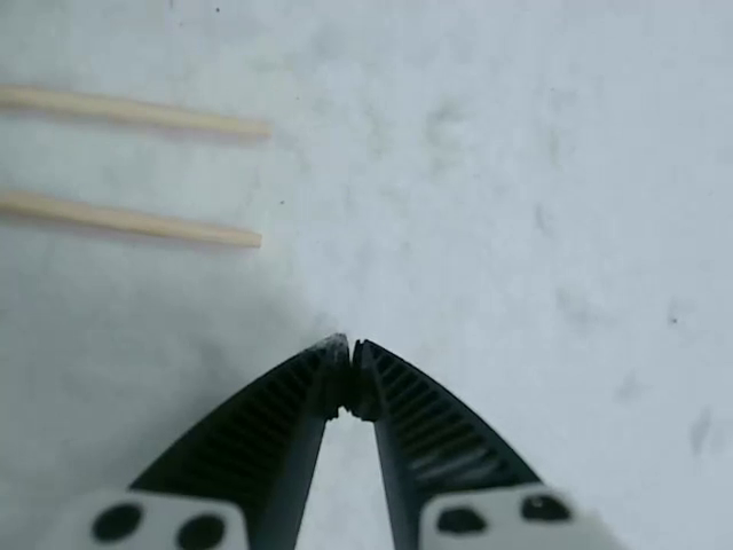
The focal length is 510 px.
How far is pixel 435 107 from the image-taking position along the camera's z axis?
0.167 m

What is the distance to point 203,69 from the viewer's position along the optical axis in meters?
0.143

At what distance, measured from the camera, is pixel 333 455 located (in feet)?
0.467

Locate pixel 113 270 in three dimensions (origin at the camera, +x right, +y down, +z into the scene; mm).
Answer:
(-66, -1, 129)

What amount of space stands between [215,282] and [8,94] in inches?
2.64

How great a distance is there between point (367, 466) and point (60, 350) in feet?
0.275

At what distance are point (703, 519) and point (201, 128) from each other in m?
0.212

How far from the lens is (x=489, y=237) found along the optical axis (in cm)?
16.8

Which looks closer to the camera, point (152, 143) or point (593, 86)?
point (152, 143)

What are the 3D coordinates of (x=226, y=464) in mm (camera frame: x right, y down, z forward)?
(-26, 32, 88)

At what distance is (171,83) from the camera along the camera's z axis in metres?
0.140

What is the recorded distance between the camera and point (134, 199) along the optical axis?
133 mm

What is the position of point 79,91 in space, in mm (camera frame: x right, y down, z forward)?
(-76, -47, 132)

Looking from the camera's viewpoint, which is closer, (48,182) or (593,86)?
(48,182)

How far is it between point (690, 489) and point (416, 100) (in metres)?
0.165

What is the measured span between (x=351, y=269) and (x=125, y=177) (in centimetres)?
6.4

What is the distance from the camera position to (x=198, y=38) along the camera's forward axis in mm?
144

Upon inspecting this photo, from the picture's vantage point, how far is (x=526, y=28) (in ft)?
0.602

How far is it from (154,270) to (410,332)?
2.87 inches

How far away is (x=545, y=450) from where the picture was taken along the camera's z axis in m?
0.165

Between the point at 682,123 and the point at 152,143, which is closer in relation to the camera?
the point at 152,143
